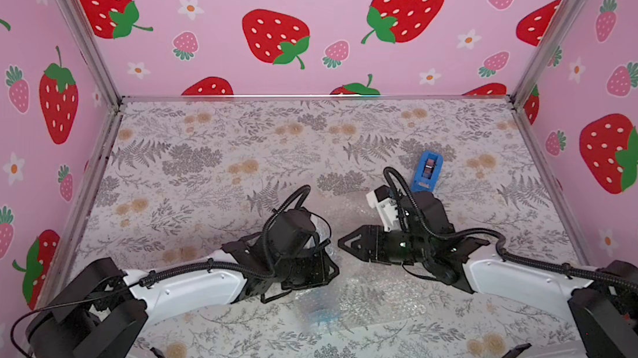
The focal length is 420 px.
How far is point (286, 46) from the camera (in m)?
1.151
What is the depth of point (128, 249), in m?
0.947
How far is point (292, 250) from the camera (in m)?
0.685
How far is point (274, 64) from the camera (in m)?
1.185
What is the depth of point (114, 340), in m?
0.426
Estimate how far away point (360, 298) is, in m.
0.873
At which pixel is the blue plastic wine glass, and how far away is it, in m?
(318, 311), 0.782 m
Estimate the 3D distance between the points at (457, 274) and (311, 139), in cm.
57.6
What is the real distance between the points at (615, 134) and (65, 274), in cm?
121.5
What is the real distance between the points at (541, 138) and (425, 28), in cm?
45.9
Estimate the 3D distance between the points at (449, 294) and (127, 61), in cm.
99.1
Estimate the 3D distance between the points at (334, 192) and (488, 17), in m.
0.591
